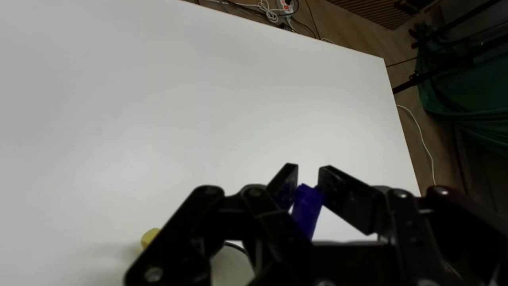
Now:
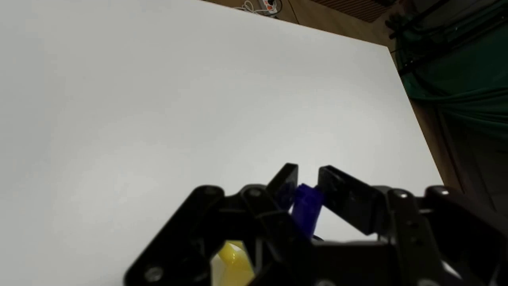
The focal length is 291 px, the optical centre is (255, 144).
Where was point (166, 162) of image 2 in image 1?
[111, 157]
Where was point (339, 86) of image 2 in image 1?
[318, 95]
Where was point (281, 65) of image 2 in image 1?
[255, 70]
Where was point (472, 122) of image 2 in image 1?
[488, 143]
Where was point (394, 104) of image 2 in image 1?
[379, 118]
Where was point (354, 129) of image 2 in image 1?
[327, 141]
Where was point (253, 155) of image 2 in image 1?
[207, 157]
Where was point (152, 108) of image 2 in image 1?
[106, 103]
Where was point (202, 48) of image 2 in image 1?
[170, 48]
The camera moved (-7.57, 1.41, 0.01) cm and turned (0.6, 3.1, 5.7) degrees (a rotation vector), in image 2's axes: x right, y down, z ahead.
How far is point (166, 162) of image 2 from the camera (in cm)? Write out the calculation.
Match in image 1: (111, 157)
Lens distortion: small
With the camera's turn undone = (111, 157) rotated by (-0.6, -3.1, -5.7) degrees = (93, 176)
Parallax in x = 93 − 166 = -73 px
Pixels from centre = 93 − 255 = -162 px
Depth = (focal length × move right − pixels from centre × move ahead) / parallax = (291 × (-7.57) − (-162) × 0.01) / (-73) = (-2202.87 − (-1.62)) / (-73) = -2201.25 / (-73) = 30.2 cm
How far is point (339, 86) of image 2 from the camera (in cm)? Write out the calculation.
Match in image 1: (318, 95)
Lens distortion: small
With the camera's turn undone = (318, 95) rotated by (-0.6, -3.1, -5.7) degrees = (297, 93)
Parallax in x = 297 − 339 = -42 px
Pixels from centre = 297 − 255 = 42 px
Depth = (focal length × move right − pixels from centre × move ahead) / parallax = (291 × (-7.57) − 42 × 0.01) / (-42) = (-2202.87 − 0.42) / (-42) = -2203.29 / (-42) = 52.5 cm
